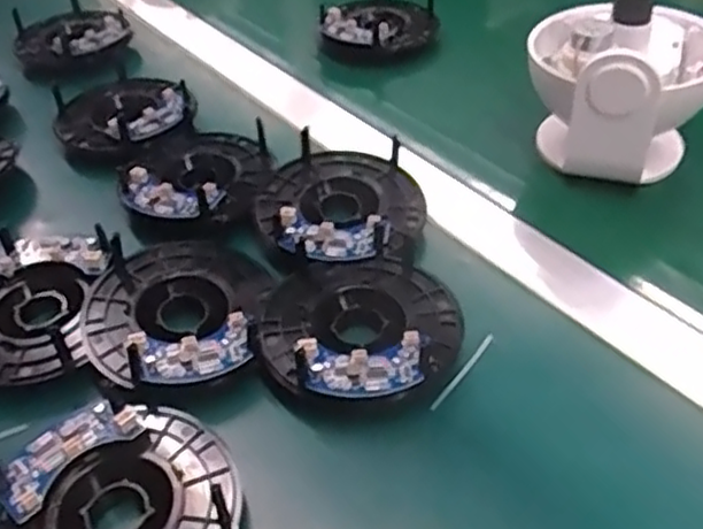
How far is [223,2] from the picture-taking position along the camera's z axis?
997 millimetres

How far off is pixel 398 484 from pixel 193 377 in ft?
0.355

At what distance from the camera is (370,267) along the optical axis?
1.426ft

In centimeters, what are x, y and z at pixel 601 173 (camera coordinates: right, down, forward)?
(15.8, -5.8, 49.7)

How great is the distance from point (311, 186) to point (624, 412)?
0.223 m

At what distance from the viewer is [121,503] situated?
345mm

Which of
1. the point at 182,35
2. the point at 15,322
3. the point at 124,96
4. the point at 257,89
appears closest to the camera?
the point at 15,322

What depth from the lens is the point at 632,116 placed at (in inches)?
18.06

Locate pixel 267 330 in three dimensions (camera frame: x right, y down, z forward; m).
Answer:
(-0.043, 0.033, 0.396)

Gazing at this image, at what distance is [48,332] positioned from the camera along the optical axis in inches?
15.89

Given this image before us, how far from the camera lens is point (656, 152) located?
0.510 metres

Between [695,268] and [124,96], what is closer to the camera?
[124,96]

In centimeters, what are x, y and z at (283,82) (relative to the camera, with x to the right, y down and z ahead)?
(-10.7, -28.5, 121.2)

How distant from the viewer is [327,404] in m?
0.373

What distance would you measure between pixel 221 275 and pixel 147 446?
0.377ft

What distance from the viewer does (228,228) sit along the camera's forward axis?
1.533 ft

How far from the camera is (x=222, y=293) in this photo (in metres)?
0.418

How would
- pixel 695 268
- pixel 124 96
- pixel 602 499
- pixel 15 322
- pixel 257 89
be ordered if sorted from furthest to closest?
pixel 257 89 > pixel 695 268 > pixel 124 96 > pixel 15 322 > pixel 602 499

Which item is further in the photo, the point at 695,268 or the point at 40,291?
the point at 695,268

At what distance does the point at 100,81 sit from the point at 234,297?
0.296 meters

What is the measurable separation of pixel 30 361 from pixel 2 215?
142mm

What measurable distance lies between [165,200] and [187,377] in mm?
143

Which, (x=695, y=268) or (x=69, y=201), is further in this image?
(x=695, y=268)
